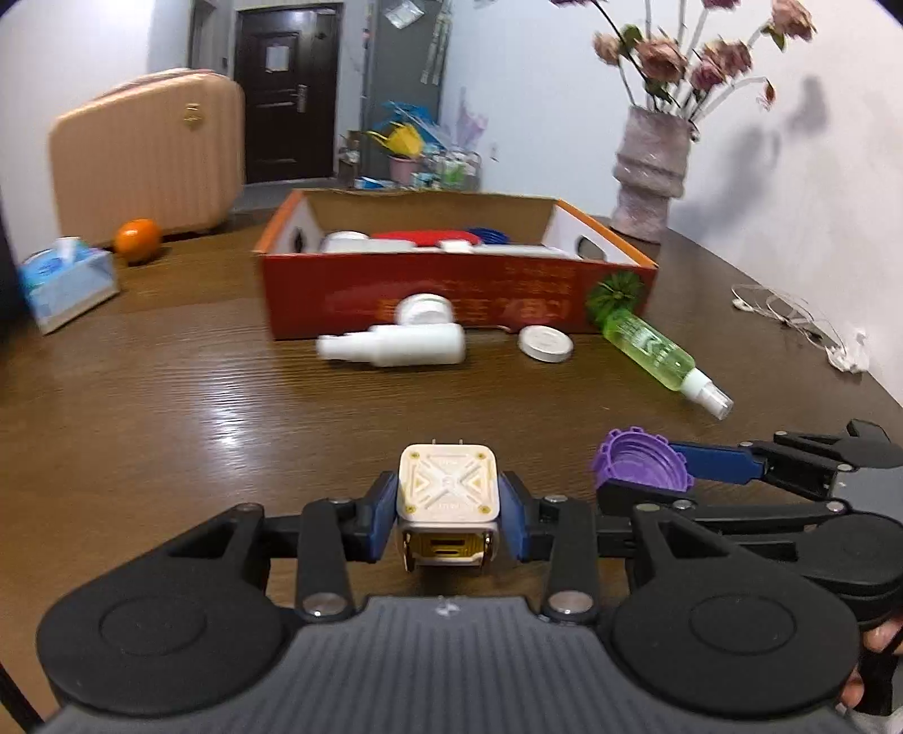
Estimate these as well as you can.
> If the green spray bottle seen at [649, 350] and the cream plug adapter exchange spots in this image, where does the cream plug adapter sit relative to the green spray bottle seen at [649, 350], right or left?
right
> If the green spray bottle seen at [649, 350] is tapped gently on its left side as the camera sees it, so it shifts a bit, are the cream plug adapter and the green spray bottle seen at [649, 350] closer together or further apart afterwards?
further apart
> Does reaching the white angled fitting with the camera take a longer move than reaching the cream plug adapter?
yes
